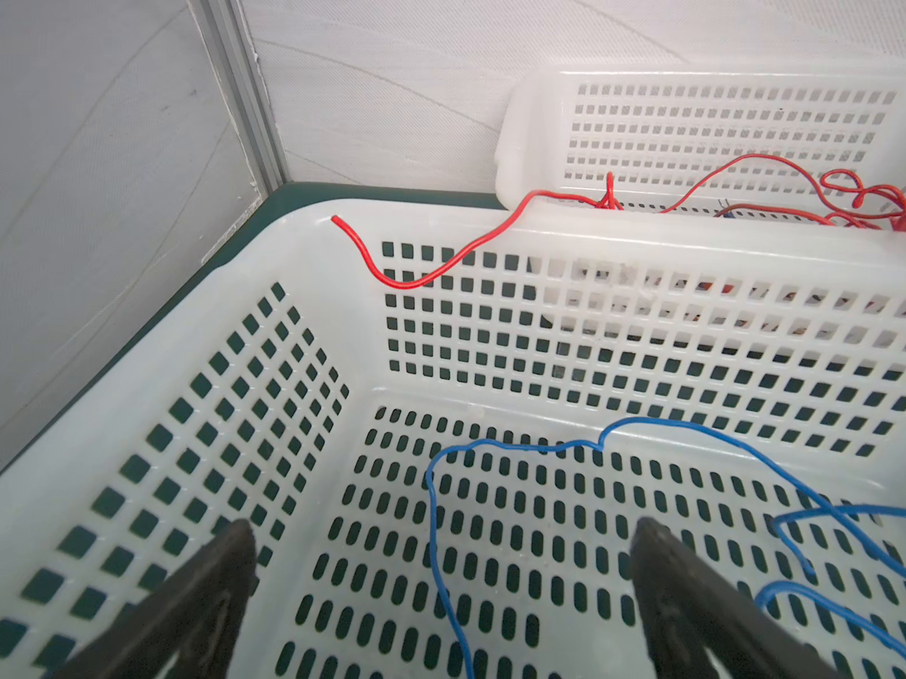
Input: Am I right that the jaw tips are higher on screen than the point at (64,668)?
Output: Yes.
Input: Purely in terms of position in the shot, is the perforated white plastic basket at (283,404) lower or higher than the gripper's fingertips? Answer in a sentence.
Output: In the shot, the perforated white plastic basket at (283,404) appears higher than the gripper's fingertips.
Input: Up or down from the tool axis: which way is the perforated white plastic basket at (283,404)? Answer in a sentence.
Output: You'd move down.
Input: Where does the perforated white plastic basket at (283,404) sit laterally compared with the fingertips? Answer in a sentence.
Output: It comes to 7.2 centimeters to the left.
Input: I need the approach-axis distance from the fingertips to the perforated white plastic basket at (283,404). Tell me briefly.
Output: 8.5 centimeters along the approach axis.
